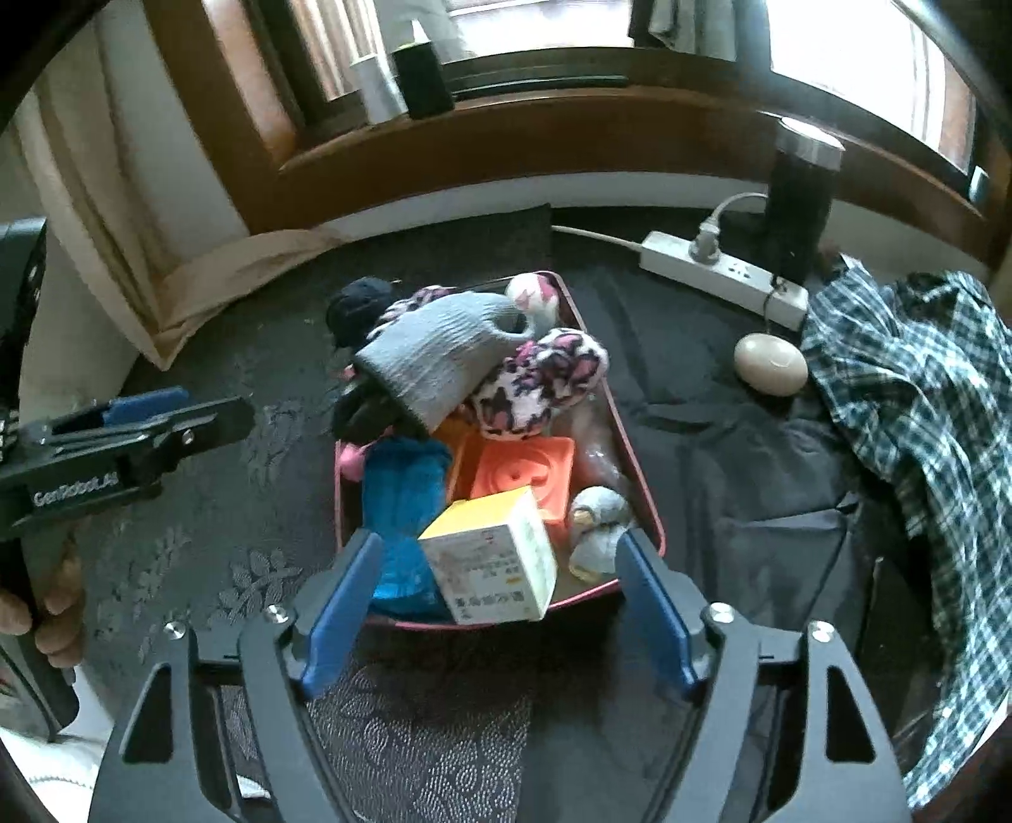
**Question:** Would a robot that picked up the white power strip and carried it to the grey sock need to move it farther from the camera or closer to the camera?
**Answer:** Closer

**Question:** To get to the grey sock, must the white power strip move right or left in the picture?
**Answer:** Left

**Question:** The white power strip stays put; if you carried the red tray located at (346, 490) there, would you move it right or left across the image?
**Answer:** Right

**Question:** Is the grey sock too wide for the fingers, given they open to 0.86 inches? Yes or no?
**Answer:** Yes

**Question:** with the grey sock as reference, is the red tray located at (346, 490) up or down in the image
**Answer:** Down

